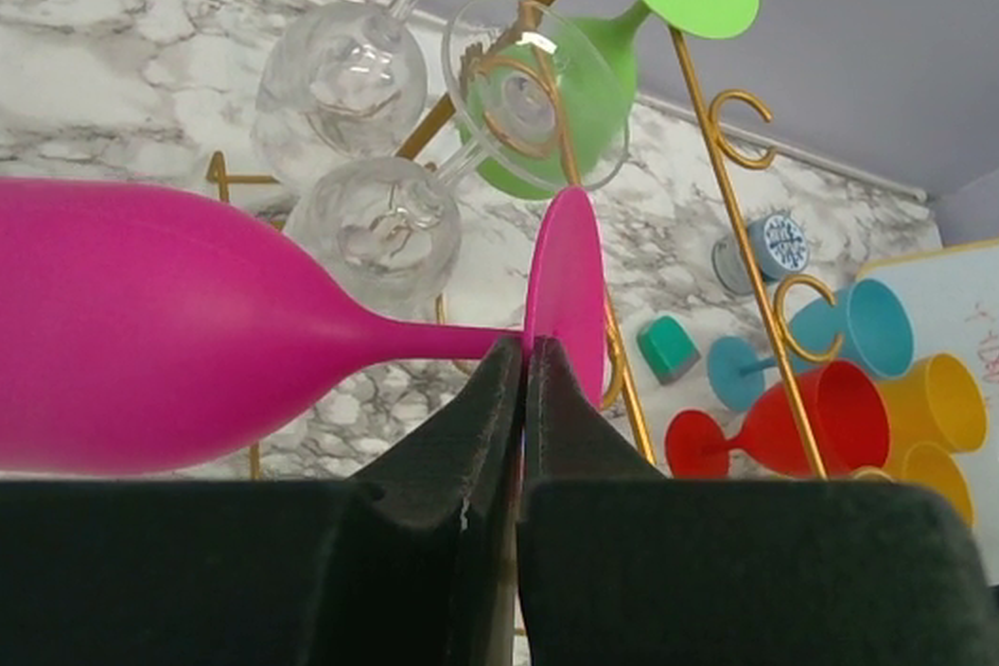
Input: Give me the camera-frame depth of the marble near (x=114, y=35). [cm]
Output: approx. 51.2 centimetres
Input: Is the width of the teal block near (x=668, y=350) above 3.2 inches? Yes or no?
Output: no
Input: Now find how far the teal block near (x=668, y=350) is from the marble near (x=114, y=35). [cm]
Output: approx. 49.4 centimetres
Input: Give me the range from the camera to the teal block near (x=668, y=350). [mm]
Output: approx. 660 millimetres
